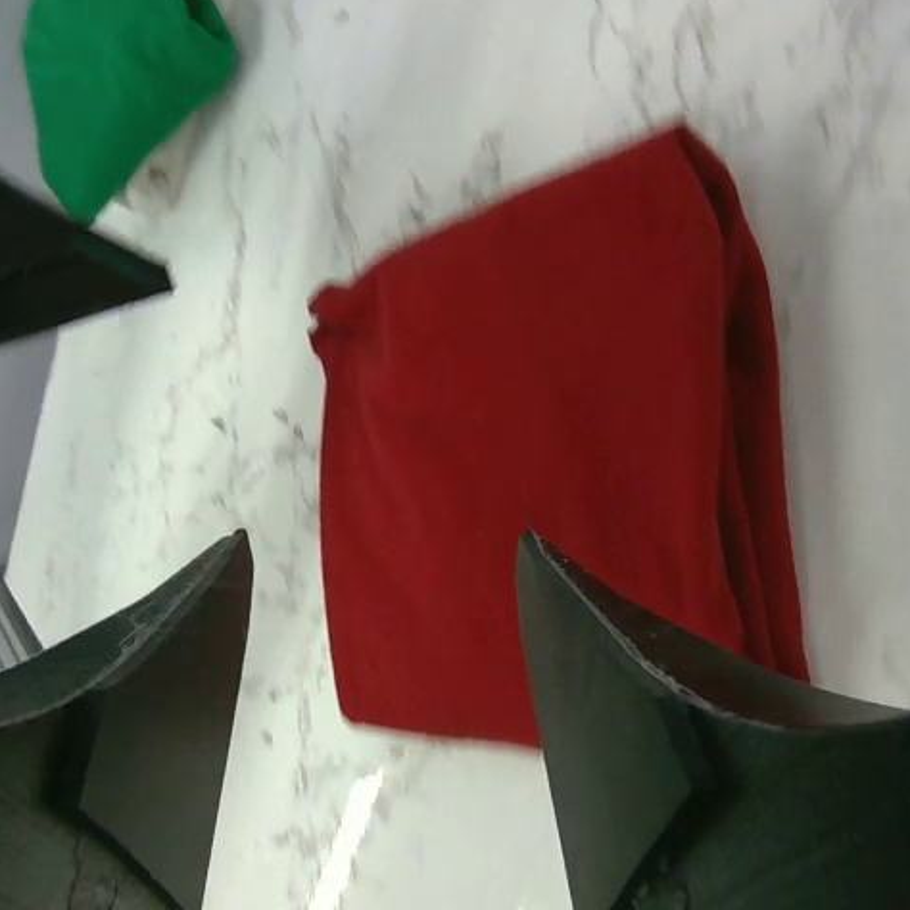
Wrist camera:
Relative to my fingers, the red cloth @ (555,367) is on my right.
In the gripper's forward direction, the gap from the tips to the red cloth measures 11.1 cm.
